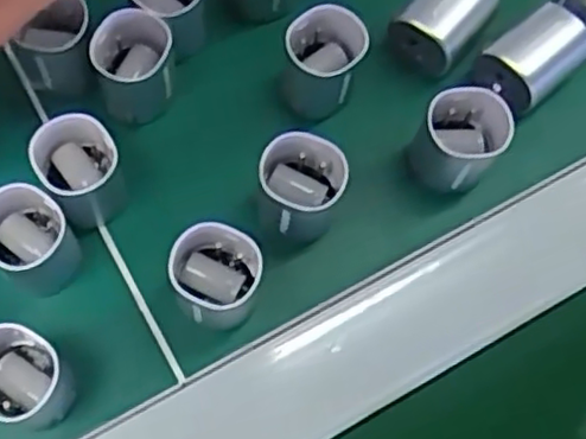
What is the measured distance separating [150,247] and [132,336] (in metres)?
0.036

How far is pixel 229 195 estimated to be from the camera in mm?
308

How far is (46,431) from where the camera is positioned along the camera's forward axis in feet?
0.887

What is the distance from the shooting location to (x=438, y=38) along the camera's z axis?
1.015ft

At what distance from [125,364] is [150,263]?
40 millimetres

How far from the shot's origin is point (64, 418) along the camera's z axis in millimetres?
272

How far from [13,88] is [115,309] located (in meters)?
0.103

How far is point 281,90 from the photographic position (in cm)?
31.6

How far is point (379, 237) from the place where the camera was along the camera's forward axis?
31.1cm

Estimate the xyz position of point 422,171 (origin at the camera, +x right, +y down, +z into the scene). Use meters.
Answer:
(0.051, -0.019, 0.318)

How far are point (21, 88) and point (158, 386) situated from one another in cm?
13.4

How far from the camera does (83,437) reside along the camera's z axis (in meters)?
0.269

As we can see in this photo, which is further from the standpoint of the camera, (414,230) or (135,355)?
(414,230)

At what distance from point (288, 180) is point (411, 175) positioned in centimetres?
5.5

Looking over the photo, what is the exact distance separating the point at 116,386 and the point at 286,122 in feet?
0.394

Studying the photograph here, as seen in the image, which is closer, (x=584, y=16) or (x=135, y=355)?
(x=135, y=355)

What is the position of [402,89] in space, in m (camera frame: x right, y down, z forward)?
(0.045, -0.054, 0.330)

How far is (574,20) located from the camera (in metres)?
0.315

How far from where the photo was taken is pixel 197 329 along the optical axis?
289 millimetres

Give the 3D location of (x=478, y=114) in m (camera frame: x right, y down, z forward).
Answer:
(0.069, -0.039, 0.301)
